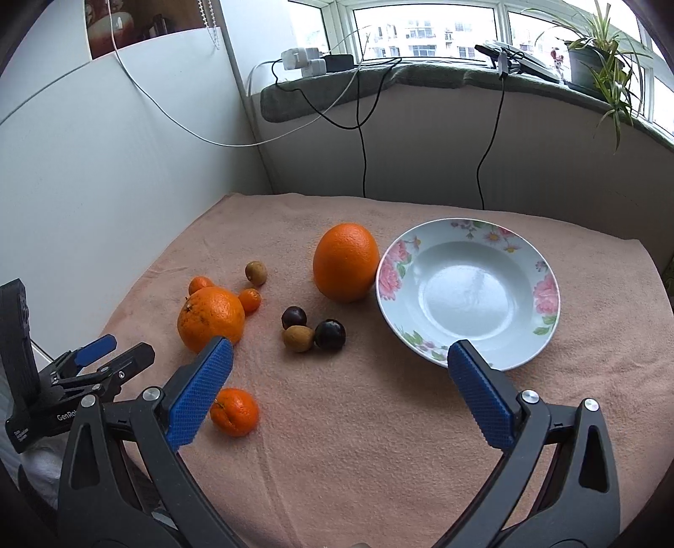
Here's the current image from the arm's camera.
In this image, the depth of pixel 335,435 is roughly 6.5 in.
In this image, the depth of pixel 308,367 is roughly 8.4 in.
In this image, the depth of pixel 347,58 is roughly 16.4 in.
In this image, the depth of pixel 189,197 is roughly 16.8 in.
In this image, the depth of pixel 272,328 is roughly 10.0 in.
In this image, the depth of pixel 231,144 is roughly 19.5 in.
